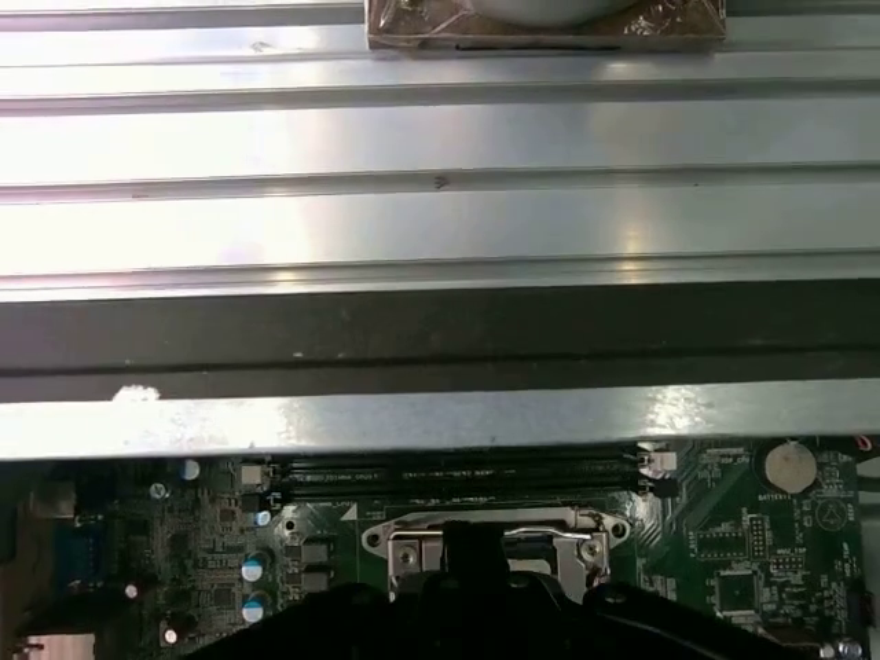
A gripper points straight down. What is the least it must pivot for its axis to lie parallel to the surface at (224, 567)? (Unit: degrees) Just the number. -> 89
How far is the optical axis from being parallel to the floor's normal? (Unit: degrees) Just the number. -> 4
